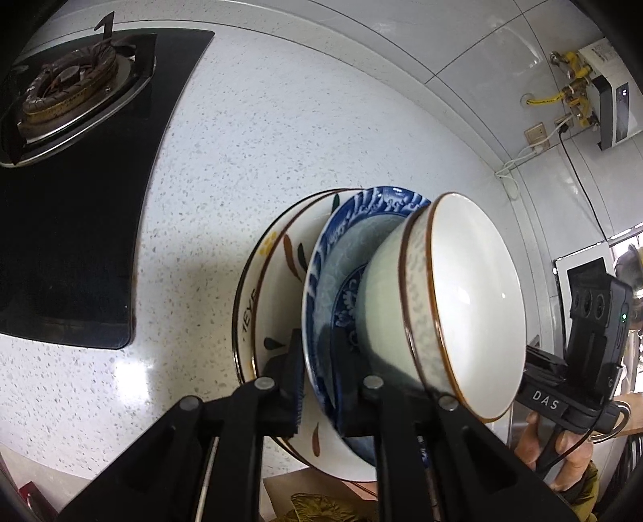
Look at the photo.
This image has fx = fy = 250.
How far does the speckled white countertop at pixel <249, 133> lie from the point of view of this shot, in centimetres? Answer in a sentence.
In this image, the depth of the speckled white countertop at pixel <249, 133> is roughly 18.9 centimetres.
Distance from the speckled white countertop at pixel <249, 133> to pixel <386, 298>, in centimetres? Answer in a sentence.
Going straight from pixel <386, 298> to the speckled white countertop at pixel <249, 133> covers 18.9 centimetres.
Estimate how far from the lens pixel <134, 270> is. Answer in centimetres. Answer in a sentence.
Seen from the camera, pixel <134, 270> lies at a depth of 12.0 centimetres.
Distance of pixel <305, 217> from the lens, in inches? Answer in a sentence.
From where the picture was taken, pixel <305, 217> is about 5.3 inches away.
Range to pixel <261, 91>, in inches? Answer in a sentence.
Seen from the camera, pixel <261, 91> lies at a depth of 8.3 inches.
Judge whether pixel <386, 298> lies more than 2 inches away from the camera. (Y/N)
Y.
